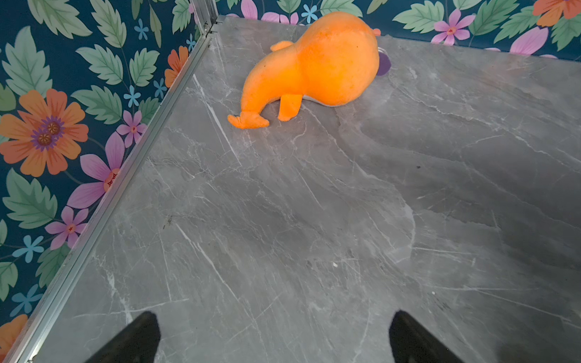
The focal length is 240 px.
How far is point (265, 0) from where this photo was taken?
0.474 meters

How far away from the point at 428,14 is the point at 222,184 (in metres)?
0.433

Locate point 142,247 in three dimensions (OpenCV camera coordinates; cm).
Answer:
(-18.8, 7.9, 29.2)

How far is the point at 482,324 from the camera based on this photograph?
0.836ft

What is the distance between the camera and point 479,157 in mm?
341

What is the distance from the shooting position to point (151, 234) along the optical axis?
0.983ft

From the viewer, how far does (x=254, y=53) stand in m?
0.445

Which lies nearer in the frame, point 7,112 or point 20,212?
point 7,112

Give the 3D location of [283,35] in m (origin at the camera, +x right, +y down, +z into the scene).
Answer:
(-0.016, -0.264, 0.468)

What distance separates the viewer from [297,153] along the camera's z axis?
13.74 inches

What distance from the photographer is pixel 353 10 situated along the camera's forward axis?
448 mm

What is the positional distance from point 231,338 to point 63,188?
0.294 m

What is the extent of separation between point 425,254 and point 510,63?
35.6 cm

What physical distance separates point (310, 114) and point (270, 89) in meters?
0.072

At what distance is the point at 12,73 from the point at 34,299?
267 mm

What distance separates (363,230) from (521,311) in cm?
17.1

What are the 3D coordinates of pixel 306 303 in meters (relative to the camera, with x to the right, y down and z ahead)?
(0.017, 0.127, 0.265)

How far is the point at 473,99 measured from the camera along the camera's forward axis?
386 mm

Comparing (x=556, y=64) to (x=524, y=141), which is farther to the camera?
(x=556, y=64)

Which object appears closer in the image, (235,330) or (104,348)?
(104,348)

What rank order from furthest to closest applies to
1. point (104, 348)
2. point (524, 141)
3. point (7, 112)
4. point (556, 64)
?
point (556, 64) → point (524, 141) → point (7, 112) → point (104, 348)

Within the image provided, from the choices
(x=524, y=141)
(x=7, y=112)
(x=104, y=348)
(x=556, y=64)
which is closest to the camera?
(x=104, y=348)

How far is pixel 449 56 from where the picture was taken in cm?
42.6
